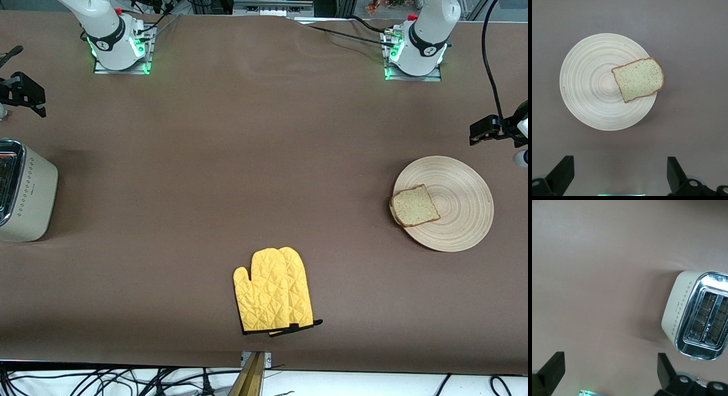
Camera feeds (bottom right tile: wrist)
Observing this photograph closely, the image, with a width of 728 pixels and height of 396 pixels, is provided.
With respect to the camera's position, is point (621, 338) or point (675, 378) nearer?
point (675, 378)

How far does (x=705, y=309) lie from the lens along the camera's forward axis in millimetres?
465

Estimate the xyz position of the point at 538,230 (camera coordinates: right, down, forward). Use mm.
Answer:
(-320, -236, 536)

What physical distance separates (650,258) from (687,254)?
5.30 inches

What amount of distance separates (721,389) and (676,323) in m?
0.384

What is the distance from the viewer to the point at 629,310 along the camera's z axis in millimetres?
606

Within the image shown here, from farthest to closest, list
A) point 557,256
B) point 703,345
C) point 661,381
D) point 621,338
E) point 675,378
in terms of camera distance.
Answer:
point 621,338, point 557,256, point 703,345, point 661,381, point 675,378

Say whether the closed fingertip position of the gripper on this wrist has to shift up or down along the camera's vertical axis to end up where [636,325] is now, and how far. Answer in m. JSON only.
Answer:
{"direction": "down", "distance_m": 0.047}

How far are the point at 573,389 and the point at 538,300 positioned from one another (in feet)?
1.310

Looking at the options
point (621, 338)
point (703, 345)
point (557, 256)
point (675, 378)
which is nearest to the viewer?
point (675, 378)

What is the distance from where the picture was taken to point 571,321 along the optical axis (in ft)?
1.968

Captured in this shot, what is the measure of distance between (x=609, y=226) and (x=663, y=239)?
196mm

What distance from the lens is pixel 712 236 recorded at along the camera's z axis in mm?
576

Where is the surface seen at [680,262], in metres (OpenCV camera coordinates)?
(0.185, -0.132, 0.586)

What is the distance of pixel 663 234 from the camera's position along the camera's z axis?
56.5 cm

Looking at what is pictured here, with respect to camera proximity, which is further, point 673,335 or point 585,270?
point 585,270

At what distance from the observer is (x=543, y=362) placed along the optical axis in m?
0.623

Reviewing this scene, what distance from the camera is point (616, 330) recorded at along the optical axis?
0.617m

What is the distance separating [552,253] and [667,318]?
47.0cm

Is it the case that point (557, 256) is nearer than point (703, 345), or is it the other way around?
point (703, 345)

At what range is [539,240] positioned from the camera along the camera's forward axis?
541 mm

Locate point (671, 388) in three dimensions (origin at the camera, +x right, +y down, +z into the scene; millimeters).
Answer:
(25, 56, 98)

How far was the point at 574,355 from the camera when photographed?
2.052 feet

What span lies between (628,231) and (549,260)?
0.984 ft

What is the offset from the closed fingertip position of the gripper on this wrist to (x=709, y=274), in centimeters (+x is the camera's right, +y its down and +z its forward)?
(22.4, -12.0, 25.4)

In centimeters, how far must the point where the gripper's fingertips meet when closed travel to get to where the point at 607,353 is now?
50.1

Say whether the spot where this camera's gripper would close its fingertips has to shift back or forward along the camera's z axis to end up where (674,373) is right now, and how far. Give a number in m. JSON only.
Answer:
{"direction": "back", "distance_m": 0.047}
